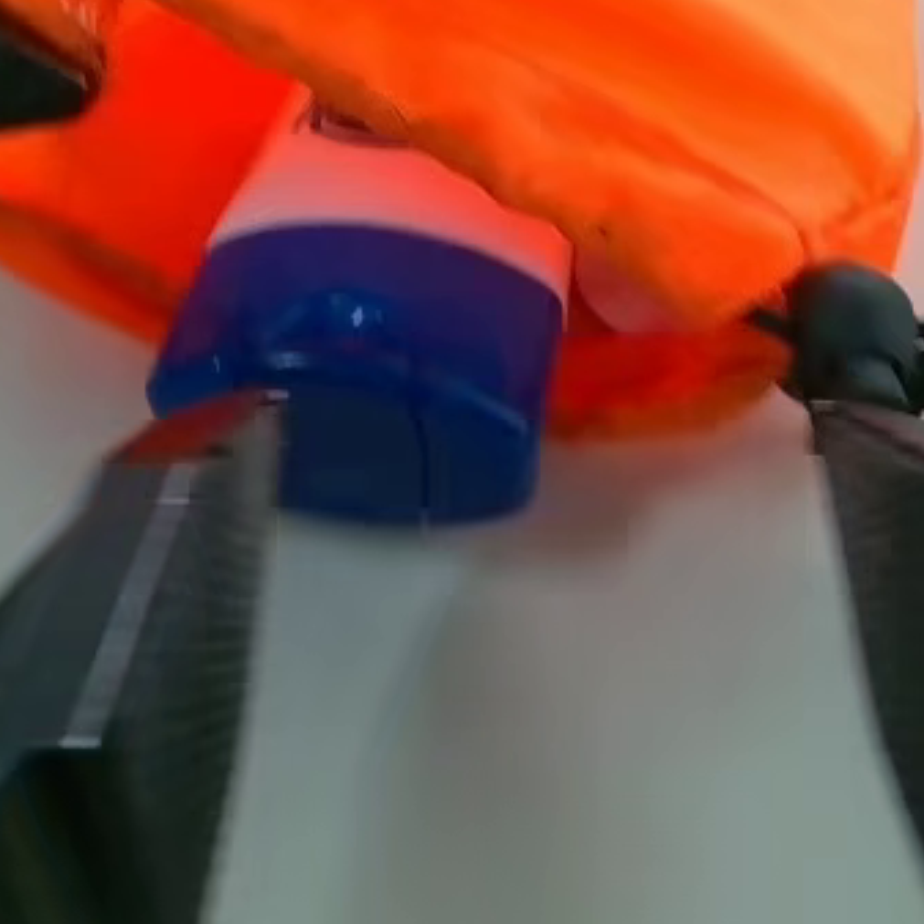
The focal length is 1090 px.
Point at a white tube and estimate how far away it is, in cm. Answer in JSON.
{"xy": [366, 355], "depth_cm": 11.9}
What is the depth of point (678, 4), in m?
0.12
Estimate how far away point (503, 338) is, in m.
0.12
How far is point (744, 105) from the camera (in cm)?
12.3
